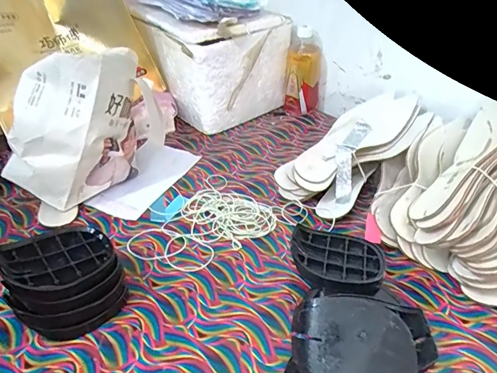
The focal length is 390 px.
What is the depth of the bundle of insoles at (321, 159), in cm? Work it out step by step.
Edges: (304, 200), (410, 95)
Real span ~ 25.4 cm
Span in pixels = sqrt((410 - 304)**2 + (200 - 95)**2) = 149 px
Depth = focal length * real span / span in pixels = 390 * 25.4 / 149 = 66.5 cm
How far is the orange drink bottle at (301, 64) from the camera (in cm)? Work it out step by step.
Edges: (305, 25), (298, 114)
Real span ~ 19.4 cm
Span in pixels = sqrt((305 - 298)**2 + (114 - 25)**2) = 89 px
Depth = focal length * real span / span in pixels = 390 * 19.4 / 89 = 85.0 cm
